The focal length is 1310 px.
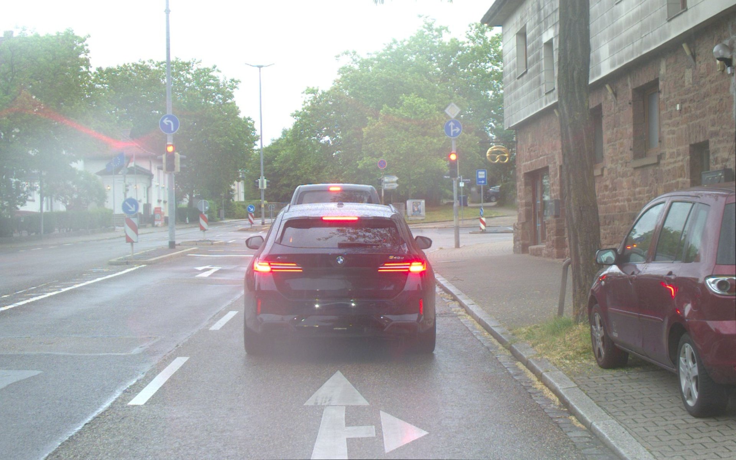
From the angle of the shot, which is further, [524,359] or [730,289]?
[524,359]

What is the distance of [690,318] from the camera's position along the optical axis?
27.1ft

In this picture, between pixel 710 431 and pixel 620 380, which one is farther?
pixel 620 380

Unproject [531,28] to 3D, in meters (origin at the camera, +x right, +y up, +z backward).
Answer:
(4.03, 4.75, -31.96)

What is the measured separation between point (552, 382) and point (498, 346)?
2.85 metres

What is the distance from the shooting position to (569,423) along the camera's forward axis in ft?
30.0

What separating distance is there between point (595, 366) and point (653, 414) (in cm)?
293

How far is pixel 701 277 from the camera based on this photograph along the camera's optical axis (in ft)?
27.1

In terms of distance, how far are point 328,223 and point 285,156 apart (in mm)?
738

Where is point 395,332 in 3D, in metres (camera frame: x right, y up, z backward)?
(0.28, -0.98, -12.14)

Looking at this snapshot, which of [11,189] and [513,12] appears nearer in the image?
[513,12]

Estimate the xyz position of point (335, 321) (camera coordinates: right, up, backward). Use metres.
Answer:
(-0.28, -0.88, -12.13)

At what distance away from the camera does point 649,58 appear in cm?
2102

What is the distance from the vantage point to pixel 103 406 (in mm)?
9731

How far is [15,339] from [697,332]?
8.39m

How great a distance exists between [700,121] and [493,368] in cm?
847

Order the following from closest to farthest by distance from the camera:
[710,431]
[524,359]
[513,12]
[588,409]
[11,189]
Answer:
[710,431]
[588,409]
[524,359]
[513,12]
[11,189]

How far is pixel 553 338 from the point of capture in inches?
517

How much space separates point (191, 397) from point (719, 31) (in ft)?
35.3

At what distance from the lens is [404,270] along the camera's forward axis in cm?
1219

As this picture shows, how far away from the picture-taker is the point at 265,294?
12105 millimetres

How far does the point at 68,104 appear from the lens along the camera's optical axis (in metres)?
64.1

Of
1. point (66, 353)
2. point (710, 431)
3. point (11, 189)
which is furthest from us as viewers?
point (11, 189)
